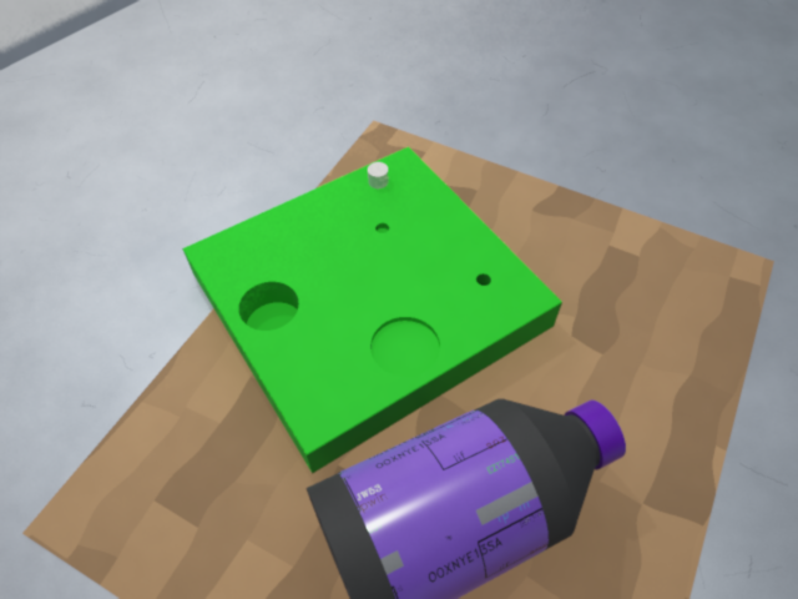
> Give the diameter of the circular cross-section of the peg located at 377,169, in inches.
0.5
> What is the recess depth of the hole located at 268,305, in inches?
0.8
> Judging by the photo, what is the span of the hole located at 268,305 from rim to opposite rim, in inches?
1.3
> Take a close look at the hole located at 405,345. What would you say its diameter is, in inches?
1.5
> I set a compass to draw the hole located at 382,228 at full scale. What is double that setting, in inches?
0.3
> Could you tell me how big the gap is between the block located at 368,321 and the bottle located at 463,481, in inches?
0.8
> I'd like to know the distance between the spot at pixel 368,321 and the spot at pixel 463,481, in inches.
4.8
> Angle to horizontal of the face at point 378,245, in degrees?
0
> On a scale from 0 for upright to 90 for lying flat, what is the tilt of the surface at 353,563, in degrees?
71
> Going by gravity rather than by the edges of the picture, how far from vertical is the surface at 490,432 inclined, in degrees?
69
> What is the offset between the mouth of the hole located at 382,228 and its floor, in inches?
0.2
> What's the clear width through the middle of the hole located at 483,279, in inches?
0.4
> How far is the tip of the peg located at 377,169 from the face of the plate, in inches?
0.4
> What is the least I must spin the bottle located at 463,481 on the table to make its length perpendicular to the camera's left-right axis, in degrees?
64
